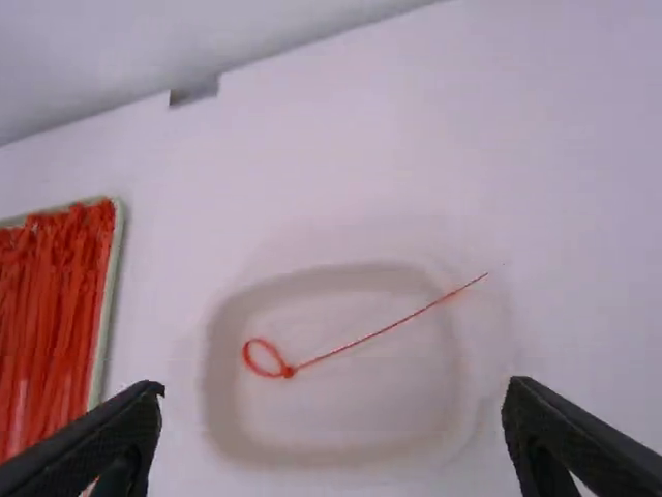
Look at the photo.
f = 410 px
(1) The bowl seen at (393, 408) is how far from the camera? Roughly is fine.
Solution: 28 cm
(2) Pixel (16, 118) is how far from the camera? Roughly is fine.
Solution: 53 cm
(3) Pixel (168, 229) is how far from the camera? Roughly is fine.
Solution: 40 cm
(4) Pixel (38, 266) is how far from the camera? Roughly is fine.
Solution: 41 cm
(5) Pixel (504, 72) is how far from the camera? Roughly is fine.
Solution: 35 cm
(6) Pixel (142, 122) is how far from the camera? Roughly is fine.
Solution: 47 cm
